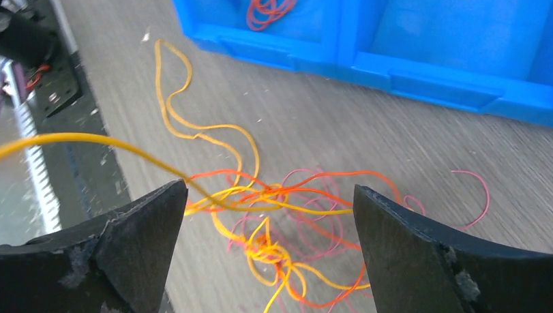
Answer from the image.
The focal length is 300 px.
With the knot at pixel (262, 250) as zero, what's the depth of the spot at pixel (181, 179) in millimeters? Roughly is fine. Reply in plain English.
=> That's about 45 mm.
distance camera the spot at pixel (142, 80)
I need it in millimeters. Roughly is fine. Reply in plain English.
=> It's 358 mm away.
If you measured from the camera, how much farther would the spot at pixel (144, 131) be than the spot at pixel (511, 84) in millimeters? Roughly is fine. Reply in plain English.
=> Just about 152 mm.
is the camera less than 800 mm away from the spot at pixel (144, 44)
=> yes
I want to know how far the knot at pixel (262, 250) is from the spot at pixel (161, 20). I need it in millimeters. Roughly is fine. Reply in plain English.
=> About 303 mm apart.
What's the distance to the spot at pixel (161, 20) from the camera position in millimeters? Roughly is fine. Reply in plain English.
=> 366 mm, roughly.
